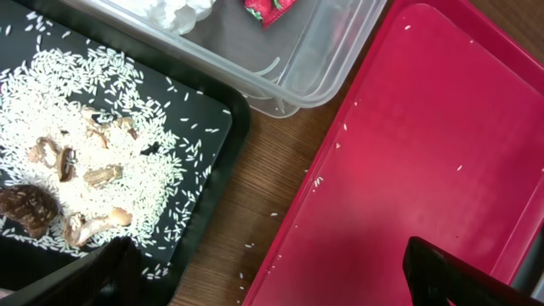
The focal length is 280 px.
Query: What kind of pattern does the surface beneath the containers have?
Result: It has a brown wood-grain pattern.
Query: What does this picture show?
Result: It shows a gripper's view of a tabletop with a black tray of white grains and brown pieces, a clear plastic container and a red tray.
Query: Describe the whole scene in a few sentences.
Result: A black tray on the left holds a spread of white rice-like grains with several brown, dried-looking pieces on top. A clear plastic container with a red item and something white inside sits at the top, and a mostly empty red tray is on the right. Dark gripper fingers reach in from the bottom, and a few stray grains are scattered around.
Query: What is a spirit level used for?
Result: A spirit level is used to check whether a surface is perfectly horizontal or vertical.
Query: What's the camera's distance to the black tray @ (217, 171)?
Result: 9.4 inches
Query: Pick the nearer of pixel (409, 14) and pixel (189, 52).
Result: Pixel (189, 52)
